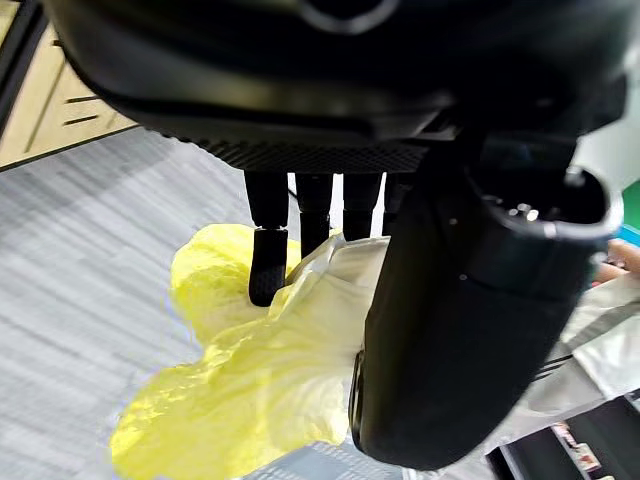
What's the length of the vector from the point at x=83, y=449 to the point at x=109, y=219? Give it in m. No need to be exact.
About 0.78 metres apart.
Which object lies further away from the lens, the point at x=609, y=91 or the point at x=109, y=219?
That's the point at x=109, y=219.
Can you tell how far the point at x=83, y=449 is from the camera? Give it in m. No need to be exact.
Looks like 0.65 metres.
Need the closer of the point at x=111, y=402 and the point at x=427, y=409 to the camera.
The point at x=427, y=409 is the nearer one.
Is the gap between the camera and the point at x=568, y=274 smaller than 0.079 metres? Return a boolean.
True
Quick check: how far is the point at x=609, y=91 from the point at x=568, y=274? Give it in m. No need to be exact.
0.03 metres
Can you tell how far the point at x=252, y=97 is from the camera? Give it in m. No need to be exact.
It's 0.05 metres away.
